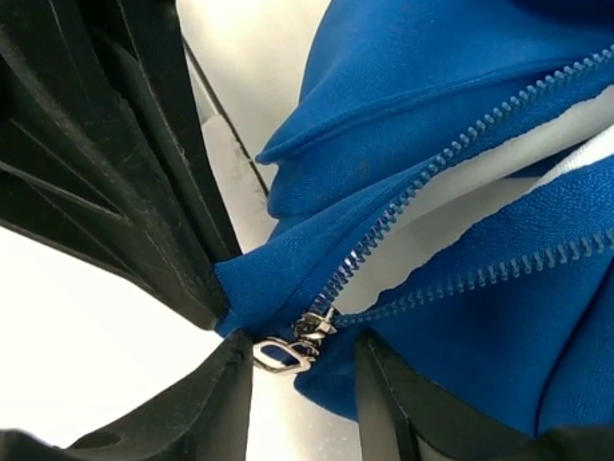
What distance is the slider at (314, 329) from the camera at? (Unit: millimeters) Roughly 140 millimeters.
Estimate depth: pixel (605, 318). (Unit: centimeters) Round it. 14 centimeters, roughly.
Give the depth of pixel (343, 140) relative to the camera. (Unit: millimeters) Depth: 165 millimeters.
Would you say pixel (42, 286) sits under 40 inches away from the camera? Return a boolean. true
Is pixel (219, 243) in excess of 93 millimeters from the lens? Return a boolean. true
